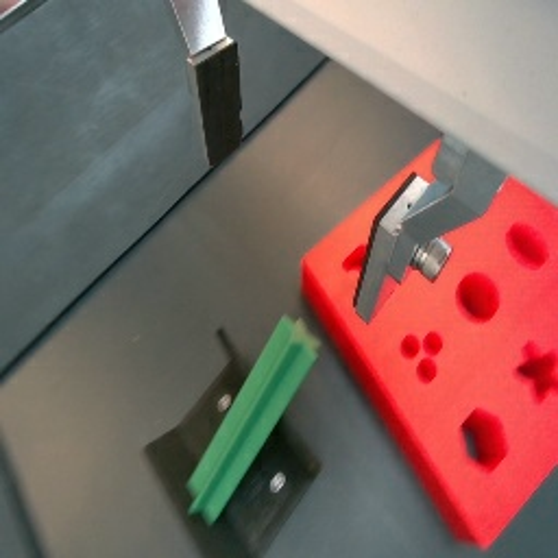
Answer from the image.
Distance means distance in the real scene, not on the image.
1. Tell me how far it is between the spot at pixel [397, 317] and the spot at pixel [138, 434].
approx. 0.269m
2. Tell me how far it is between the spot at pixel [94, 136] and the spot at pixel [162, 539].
approx. 0.324m
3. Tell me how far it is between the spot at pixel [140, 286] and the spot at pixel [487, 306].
approx. 0.368m
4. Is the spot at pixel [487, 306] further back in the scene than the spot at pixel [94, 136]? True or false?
false
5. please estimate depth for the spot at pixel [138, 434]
approx. 0.342m
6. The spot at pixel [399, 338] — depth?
approx. 0.304m
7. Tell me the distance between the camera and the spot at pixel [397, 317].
approx. 0.311m
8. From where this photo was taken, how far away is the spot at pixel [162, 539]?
approx. 0.310m
